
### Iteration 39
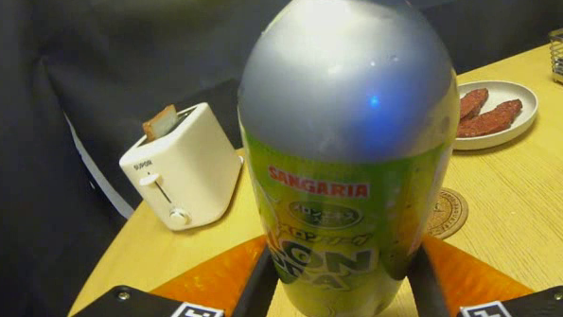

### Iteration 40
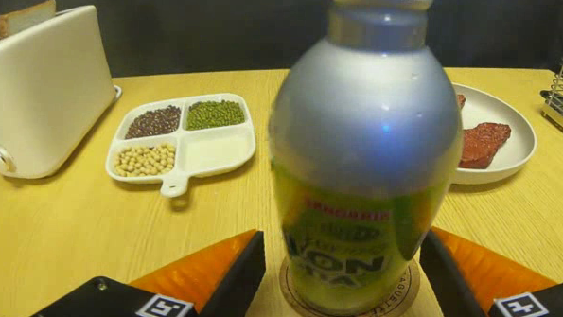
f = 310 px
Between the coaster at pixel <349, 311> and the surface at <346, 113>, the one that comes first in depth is the surface at <346, 113>.
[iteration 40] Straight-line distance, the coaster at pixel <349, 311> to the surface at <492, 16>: 73 cm.
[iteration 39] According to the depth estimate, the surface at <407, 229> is 9 cm from the camera.
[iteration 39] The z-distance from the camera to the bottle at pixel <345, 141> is 7 cm.
